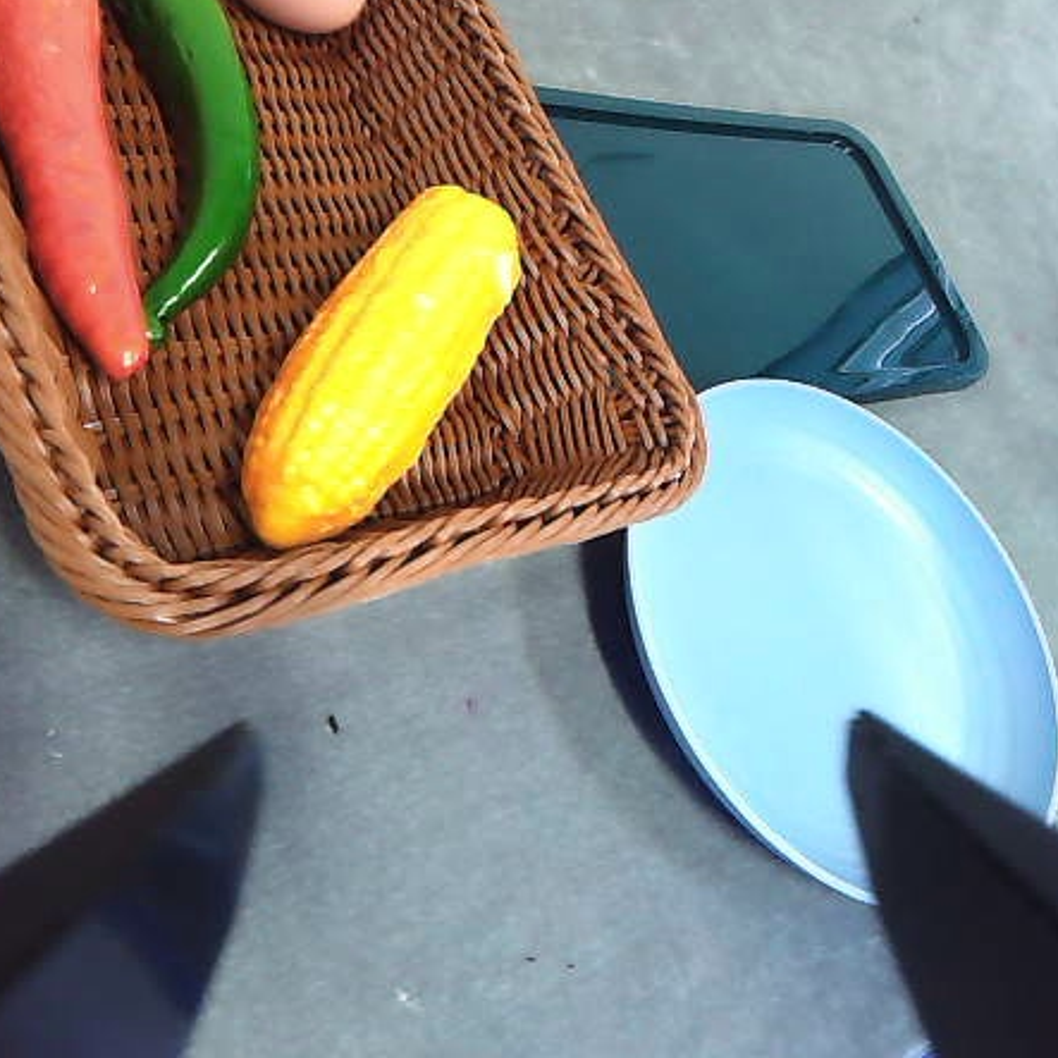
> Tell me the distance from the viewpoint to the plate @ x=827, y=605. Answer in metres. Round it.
about 0.43 metres
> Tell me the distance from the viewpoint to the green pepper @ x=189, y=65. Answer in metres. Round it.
about 0.34 metres
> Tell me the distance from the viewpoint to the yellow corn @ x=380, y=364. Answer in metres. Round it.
about 0.30 metres
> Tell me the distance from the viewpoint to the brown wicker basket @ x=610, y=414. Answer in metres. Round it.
about 0.35 metres
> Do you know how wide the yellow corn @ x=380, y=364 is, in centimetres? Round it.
about 4 centimetres
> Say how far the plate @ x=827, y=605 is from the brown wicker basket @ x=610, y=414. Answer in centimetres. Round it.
about 14 centimetres
